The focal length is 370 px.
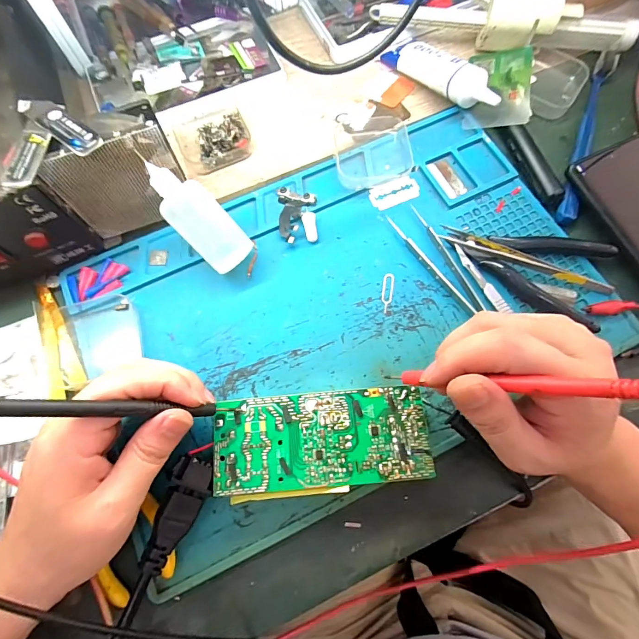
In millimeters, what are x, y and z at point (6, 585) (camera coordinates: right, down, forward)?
(-146, 124, 170)

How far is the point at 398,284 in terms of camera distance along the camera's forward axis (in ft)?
0.938

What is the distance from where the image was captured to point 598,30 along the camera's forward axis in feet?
1.087

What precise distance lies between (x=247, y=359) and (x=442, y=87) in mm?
294

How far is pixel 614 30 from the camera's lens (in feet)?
1.084

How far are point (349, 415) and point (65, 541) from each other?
157 millimetres

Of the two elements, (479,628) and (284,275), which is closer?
(284,275)

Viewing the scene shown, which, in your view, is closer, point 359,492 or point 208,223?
point 359,492

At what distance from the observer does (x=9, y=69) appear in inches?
10.27

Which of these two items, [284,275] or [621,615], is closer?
[284,275]

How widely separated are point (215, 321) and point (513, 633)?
1.469 ft

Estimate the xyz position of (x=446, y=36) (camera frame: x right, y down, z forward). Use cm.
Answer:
(12.9, -28.9, 37.4)

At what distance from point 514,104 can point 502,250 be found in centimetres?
14.2

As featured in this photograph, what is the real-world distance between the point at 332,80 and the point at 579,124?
0.231 metres

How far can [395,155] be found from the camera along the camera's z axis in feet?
1.050

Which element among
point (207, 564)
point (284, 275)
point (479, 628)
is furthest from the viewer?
point (479, 628)

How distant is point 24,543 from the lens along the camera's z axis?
0.559 feet

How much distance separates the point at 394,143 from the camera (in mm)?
323

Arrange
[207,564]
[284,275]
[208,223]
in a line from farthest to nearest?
1. [284,275]
2. [208,223]
3. [207,564]

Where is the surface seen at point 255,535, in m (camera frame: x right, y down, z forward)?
(-0.041, 0.139, 0.234)

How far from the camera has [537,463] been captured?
0.588 ft

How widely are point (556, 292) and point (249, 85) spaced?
13.10 inches

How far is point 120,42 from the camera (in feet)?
1.129
